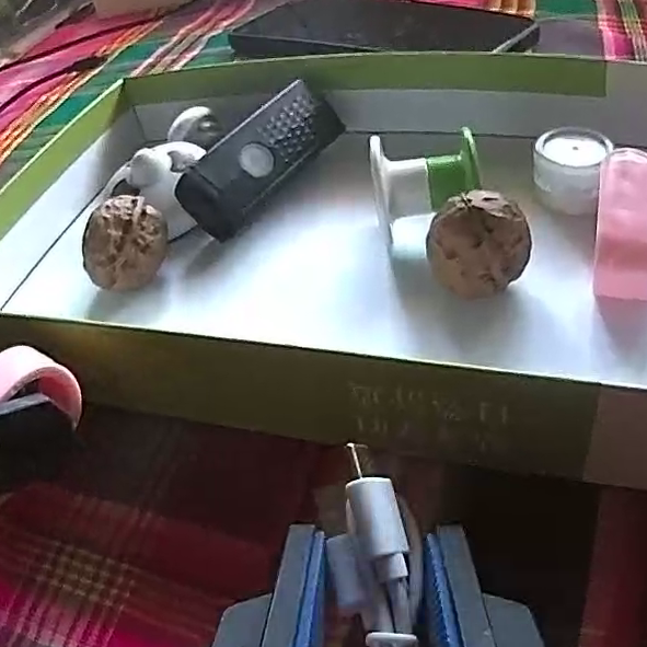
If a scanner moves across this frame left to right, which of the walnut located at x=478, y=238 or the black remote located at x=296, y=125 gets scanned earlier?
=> the black remote
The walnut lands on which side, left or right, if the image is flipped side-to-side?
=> left
